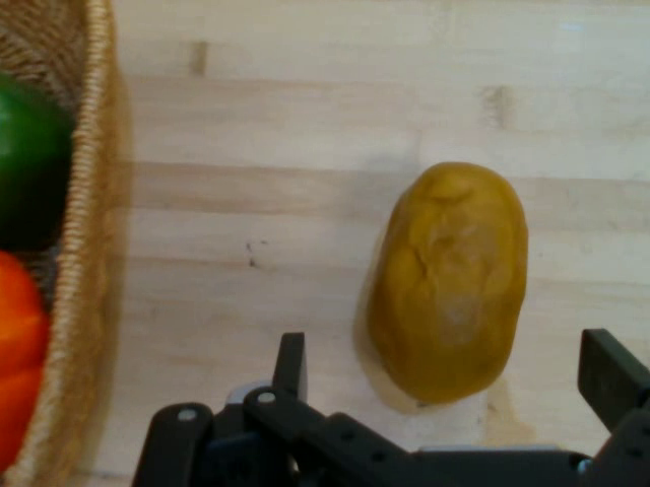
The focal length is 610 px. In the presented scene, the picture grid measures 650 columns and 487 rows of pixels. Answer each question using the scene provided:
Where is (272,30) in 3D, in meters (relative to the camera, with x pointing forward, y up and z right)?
(0.321, 0.111, -0.027)

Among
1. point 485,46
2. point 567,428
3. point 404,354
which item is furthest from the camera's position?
point 485,46

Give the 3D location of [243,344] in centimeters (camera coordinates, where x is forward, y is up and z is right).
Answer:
(27.3, -4.5, -3.7)

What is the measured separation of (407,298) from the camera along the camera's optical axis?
0.22 m

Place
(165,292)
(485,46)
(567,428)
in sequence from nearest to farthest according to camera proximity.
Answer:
(567,428) < (165,292) < (485,46)

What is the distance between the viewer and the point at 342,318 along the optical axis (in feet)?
0.90

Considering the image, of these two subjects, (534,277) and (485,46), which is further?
(485,46)

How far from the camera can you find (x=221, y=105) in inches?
12.22

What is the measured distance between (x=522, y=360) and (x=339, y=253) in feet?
0.30

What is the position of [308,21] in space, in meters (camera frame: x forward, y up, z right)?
(0.322, 0.115, -0.009)

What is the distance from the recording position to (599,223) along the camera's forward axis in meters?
0.28

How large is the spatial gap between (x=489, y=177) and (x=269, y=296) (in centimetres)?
11.0

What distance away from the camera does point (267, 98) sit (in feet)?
1.02

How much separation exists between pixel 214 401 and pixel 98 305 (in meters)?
0.07

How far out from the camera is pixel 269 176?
11.68 inches

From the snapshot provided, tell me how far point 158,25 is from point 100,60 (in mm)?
106

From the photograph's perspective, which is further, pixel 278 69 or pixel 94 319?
pixel 278 69

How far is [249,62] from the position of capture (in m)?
0.32

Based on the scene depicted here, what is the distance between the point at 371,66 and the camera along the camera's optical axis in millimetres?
311

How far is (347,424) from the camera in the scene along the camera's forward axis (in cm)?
11.2

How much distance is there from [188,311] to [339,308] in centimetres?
6.9

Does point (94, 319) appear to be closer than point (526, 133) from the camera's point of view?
Yes

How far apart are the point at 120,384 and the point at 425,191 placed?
0.16 m
